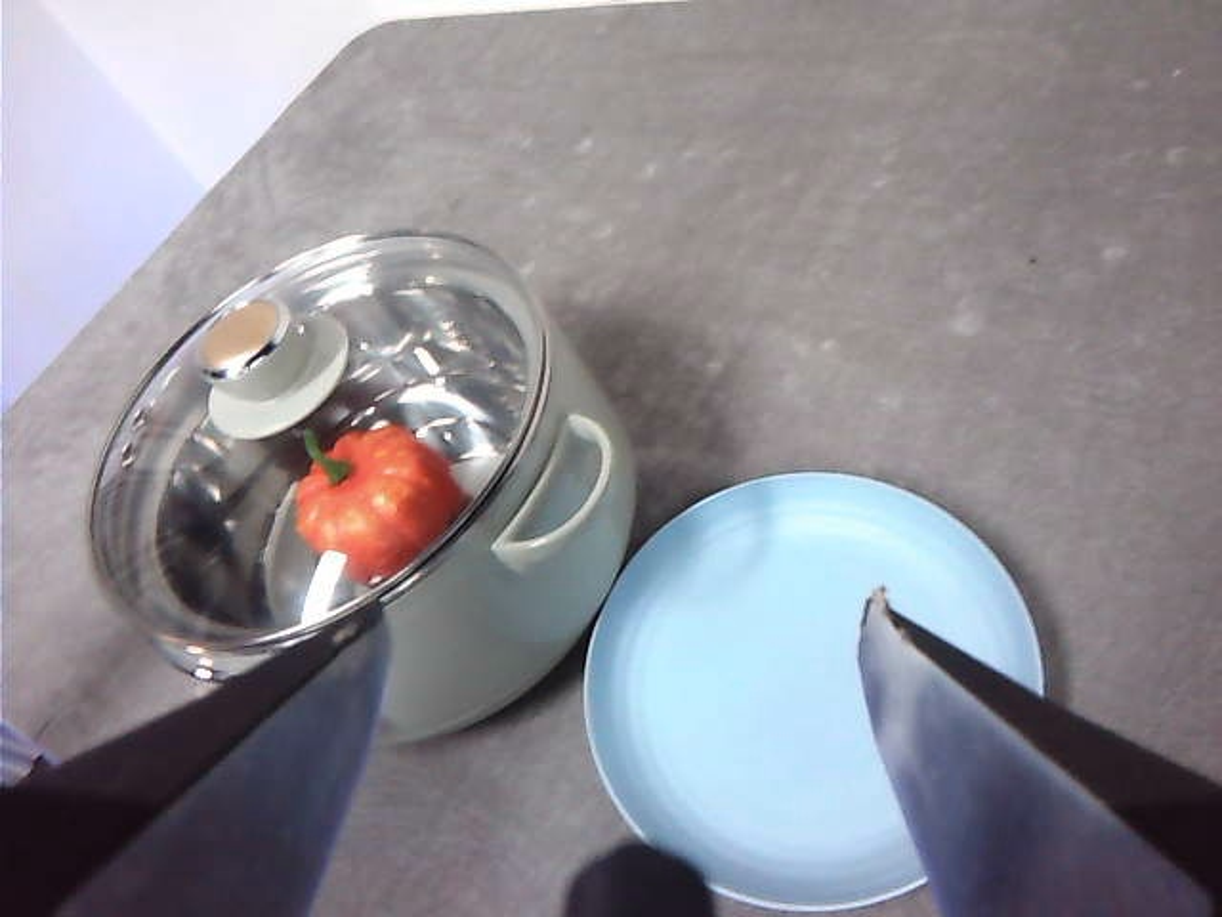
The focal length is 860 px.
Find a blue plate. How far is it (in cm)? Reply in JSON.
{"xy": [728, 721], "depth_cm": 39.9}
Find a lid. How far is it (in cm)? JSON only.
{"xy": [371, 333], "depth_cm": 47.8}
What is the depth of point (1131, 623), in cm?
36.8
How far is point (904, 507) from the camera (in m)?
0.41
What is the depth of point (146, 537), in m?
0.41
